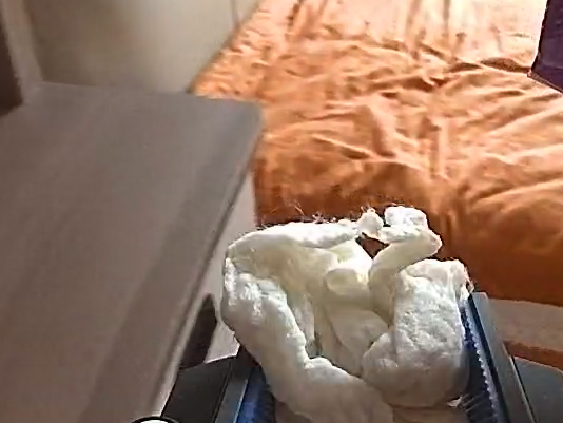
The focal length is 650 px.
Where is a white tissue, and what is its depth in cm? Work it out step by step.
Pixel: (353, 339)
Opposite edges: (241, 344), (463, 344)
Apparent size = 463 - 241 = 222 px
Real size ~ 3.4 cm
Depth = focal length * real size / apparent size = 650 * 3.4 / 222 = 10.0 cm
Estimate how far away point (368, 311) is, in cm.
10.6
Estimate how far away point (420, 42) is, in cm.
110.9
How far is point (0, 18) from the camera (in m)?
0.436
